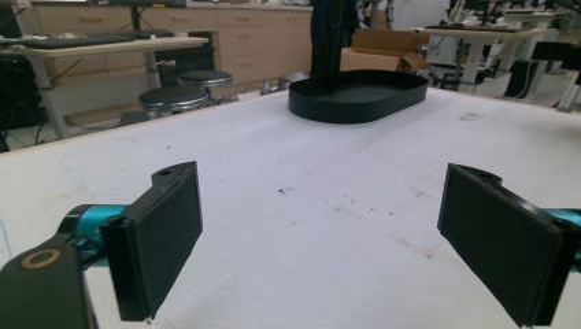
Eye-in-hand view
### the depth at the tray at <356, 95>?
That's 0.567 metres.

### Is the spot at pixel <551, 144> nearer than 0.25 metres to the camera or not? Reply YES or NO.
NO

### Find the depth of the spot at pixel <436, 29>.
Roughly 1.967 metres.

